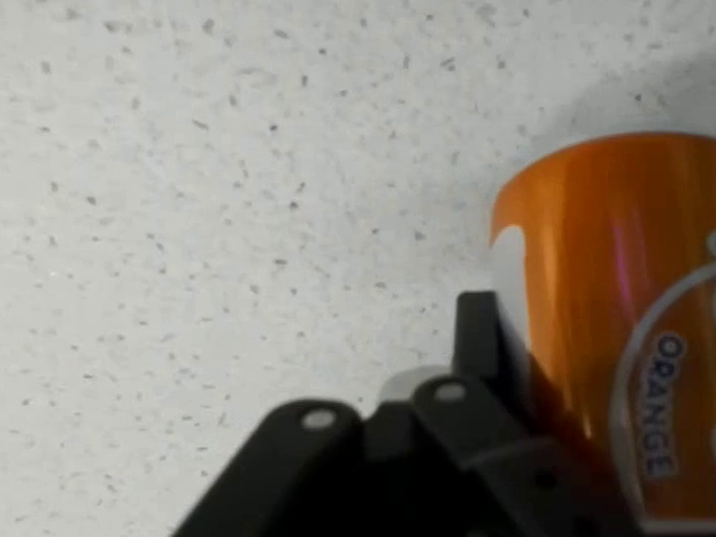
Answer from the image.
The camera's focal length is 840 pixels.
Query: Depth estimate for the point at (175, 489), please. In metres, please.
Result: 0.309 metres.
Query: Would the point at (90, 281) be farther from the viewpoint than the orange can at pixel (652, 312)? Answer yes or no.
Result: Yes.
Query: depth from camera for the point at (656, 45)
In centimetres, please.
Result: 18.0 centimetres.
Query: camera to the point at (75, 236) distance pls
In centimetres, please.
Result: 23.6 centimetres.
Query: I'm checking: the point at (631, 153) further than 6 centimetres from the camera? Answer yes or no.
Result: Yes.
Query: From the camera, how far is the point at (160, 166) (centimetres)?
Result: 21.8 centimetres.
